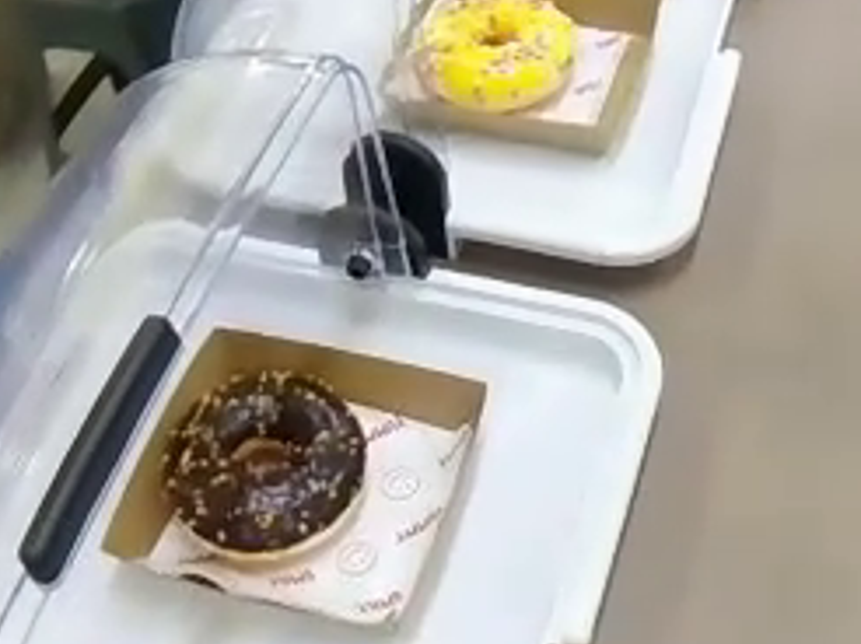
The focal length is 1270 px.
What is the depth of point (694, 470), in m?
0.593
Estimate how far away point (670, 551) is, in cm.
56.9
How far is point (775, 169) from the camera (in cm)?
70.6
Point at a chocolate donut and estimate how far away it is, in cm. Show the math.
Location: (267, 456)
Edge pixels: (196, 535), (334, 396)
Apparent size = sqrt((334 - 196)**2 + (535 - 396)**2) = 196 px
Actual size ~ 9.0 cm
Depth = focal length * actual size / apparent size = 1270 * 9.0 / 196 = 58.3 cm
